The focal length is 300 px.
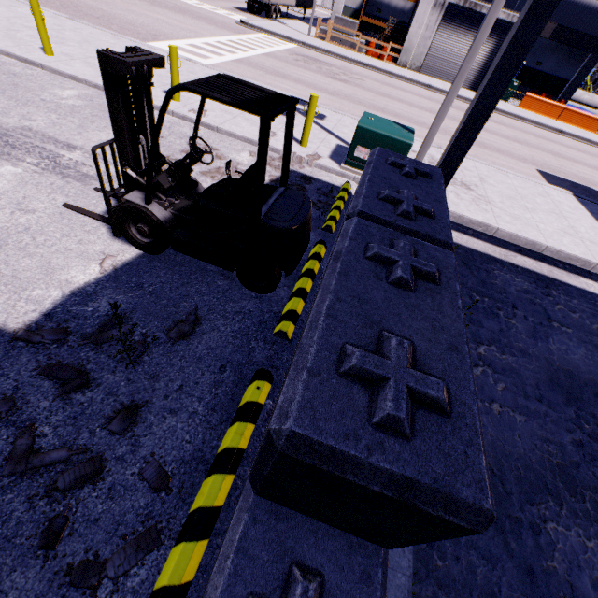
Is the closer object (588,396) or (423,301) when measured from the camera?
(423,301)

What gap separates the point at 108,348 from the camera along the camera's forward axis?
3225 mm

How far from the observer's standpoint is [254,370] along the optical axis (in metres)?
3.43

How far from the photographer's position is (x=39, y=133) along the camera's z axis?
19.1ft

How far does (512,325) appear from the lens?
595 cm

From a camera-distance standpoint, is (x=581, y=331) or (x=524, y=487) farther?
(x=581, y=331)

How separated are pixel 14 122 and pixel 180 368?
6574 mm

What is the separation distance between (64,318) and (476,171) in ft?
38.6

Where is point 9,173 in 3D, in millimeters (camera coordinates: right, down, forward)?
(-4655, -2023, 4812)

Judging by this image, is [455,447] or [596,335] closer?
[455,447]

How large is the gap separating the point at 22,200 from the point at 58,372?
10.5 ft

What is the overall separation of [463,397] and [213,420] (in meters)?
2.33

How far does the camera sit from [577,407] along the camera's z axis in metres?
5.00

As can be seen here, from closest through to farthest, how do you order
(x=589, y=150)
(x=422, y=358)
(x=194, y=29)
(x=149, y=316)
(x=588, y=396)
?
(x=422, y=358) < (x=149, y=316) < (x=588, y=396) < (x=194, y=29) < (x=589, y=150)

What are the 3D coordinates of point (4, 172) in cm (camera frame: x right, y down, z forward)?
(-473, -203, 480)

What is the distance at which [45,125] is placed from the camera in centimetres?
606

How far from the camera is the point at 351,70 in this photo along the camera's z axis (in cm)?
2008

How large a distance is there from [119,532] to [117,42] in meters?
15.0

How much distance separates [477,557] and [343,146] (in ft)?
30.2

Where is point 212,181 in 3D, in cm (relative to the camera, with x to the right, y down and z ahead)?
(-175, -237, 605)

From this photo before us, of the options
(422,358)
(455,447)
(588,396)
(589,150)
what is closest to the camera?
(455,447)

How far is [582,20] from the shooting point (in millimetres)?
25938

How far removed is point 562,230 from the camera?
8.18 metres
